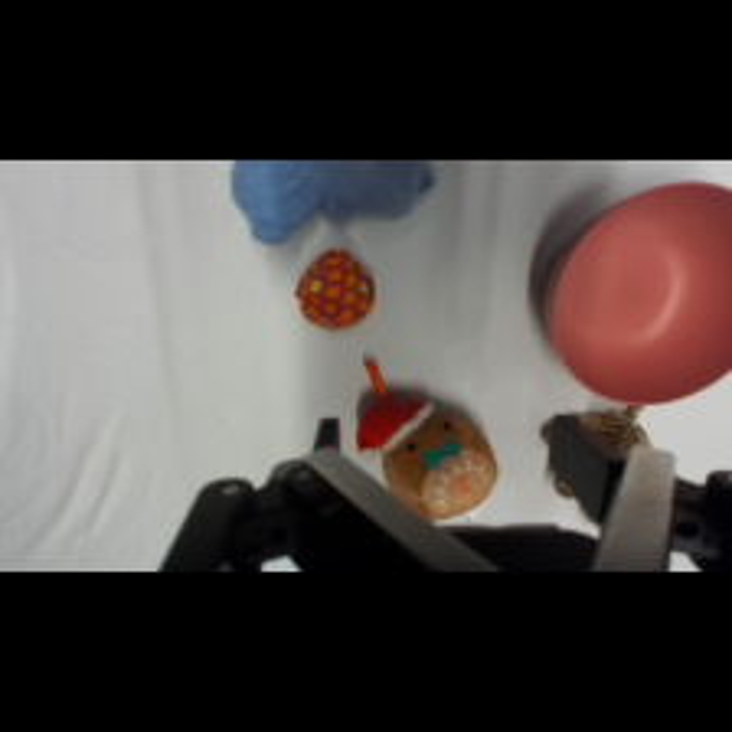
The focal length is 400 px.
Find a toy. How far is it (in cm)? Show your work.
Location: (439, 462)
Opposite edges: (364, 417), (488, 496)
Span in pixels = √((488 − 364)² + (496 − 417)²) = 147 px
Actual span ≈ 13.2 cm
Distance = focal length × actual span ÷ span in pixels = 400 × 13.2 ÷ 147 = 35.9 cm
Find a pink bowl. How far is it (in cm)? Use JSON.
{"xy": [642, 312], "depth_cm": 36.2}
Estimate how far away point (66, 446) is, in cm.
42.1
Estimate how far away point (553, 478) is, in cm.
42.6
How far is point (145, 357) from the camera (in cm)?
39.1
